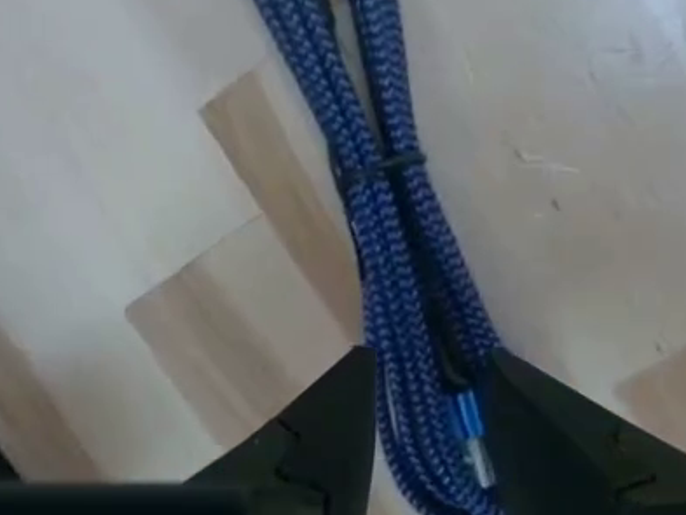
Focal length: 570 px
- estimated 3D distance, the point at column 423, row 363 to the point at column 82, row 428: 11cm
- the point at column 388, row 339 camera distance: 13cm
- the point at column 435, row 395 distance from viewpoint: 13cm
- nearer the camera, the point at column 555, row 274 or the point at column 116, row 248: The point at column 555, row 274
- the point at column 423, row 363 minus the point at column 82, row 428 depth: -4cm
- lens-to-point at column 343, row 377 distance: 9cm
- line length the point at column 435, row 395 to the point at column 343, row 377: 4cm
